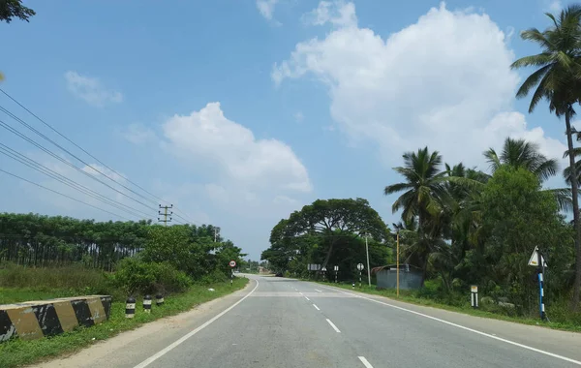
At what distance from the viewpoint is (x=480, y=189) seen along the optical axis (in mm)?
32500

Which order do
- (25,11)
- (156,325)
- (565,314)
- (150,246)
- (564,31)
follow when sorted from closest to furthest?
(25,11) → (156,325) → (565,314) → (564,31) → (150,246)

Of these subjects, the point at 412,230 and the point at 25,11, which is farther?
the point at 412,230

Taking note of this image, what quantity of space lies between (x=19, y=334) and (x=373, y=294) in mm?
30269

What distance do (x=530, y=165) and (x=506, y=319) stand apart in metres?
15.8

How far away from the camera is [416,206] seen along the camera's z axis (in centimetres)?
3759

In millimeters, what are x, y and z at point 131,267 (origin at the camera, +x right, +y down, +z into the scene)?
(-8873, 4666, 23875)

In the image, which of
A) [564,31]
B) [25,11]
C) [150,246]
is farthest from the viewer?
[150,246]

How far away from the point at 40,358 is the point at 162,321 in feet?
21.7

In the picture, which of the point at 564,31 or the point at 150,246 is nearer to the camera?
the point at 564,31

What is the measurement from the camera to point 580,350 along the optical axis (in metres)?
9.57

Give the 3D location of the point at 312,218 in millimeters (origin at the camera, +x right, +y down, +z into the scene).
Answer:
(3422, 5399, 67312)

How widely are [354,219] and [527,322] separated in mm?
50228

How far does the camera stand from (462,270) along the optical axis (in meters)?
38.0

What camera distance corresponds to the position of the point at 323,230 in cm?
6819

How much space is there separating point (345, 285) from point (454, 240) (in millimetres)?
20025

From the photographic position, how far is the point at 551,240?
21.9m

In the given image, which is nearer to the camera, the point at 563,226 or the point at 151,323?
the point at 151,323

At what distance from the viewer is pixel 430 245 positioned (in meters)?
40.2

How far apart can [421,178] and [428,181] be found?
64cm

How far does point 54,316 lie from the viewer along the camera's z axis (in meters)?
9.70

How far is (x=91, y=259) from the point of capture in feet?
236

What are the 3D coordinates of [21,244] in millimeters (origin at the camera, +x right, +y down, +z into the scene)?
(-48549, 10935, 77438)
